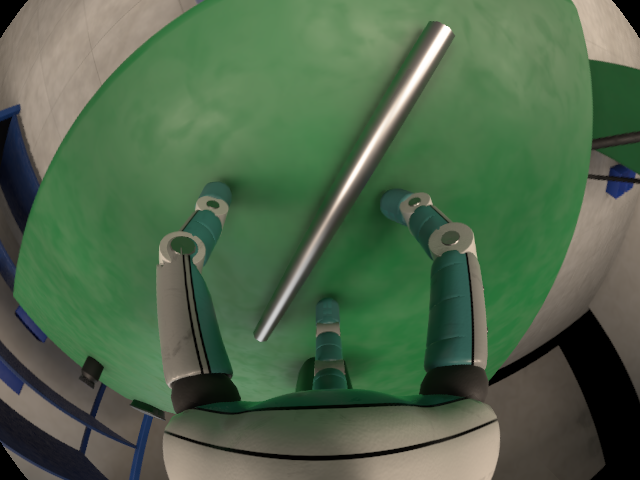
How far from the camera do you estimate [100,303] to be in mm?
199

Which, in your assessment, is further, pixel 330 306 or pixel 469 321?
pixel 330 306

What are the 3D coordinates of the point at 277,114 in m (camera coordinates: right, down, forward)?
(-0.022, -0.064, 0.103)

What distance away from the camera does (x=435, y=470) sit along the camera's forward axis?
0.056 feet

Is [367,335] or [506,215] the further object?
[367,335]

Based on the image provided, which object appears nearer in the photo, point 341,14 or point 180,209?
point 341,14

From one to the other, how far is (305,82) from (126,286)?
24.8 cm

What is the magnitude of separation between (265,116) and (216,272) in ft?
0.39

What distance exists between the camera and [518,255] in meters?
0.16

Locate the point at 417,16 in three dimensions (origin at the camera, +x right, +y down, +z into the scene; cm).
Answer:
(5.1, -11.7, 7.0)

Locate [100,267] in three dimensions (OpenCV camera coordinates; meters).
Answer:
(-0.235, 0.029, 0.162)

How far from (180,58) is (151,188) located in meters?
0.09

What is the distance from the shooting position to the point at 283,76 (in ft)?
0.30

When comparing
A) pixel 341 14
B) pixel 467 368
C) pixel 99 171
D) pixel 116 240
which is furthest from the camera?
pixel 116 240

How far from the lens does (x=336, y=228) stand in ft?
0.41

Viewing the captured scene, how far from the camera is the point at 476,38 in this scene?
0.07 meters

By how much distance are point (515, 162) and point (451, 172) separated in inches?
2.34

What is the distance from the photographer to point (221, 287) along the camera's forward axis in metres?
0.17

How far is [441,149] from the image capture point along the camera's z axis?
0.371 ft

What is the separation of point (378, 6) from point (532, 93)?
118mm

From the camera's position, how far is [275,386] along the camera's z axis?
0.982ft

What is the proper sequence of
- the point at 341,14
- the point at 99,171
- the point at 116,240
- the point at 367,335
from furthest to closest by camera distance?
the point at 367,335, the point at 116,240, the point at 99,171, the point at 341,14

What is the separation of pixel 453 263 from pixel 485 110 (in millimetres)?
109
